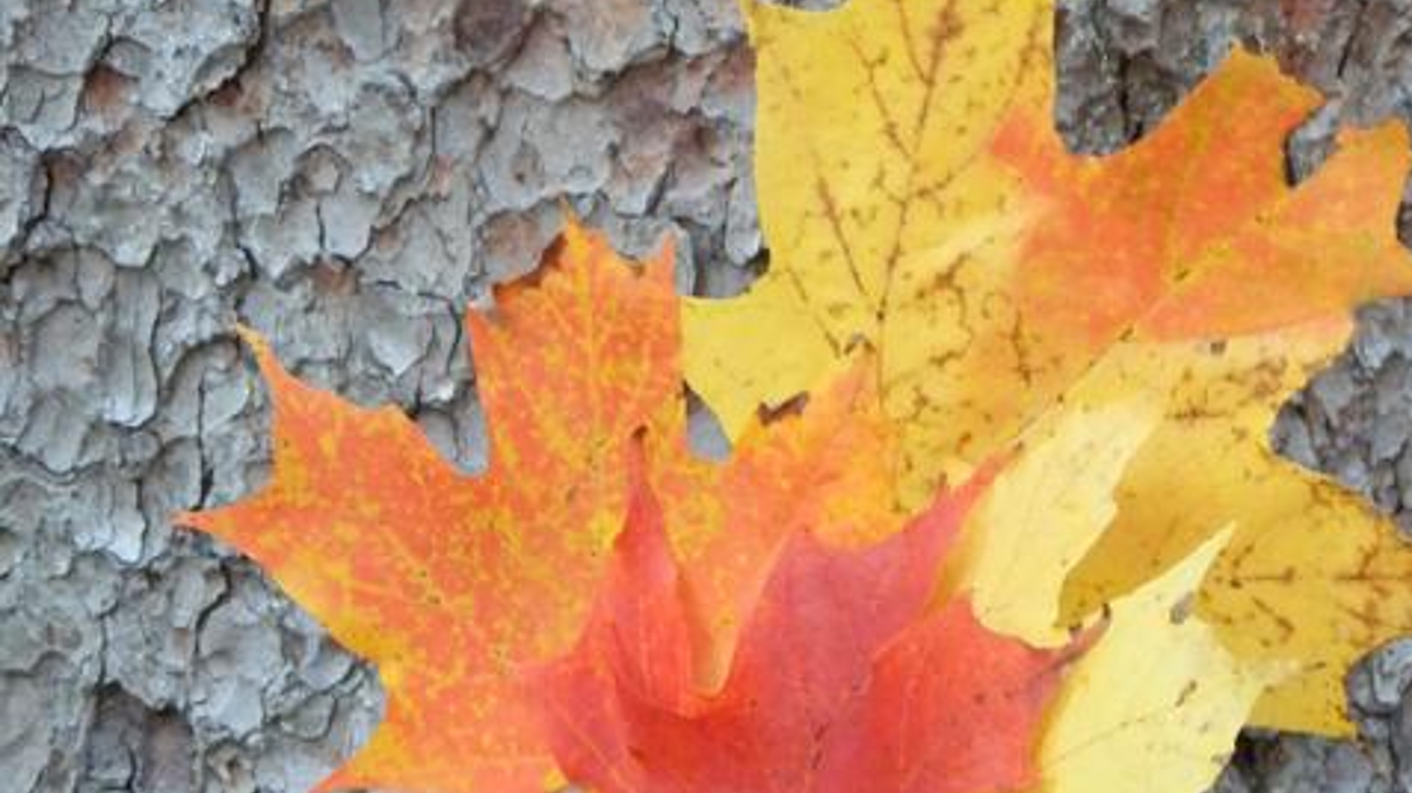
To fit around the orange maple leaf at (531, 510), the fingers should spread 104 mm.
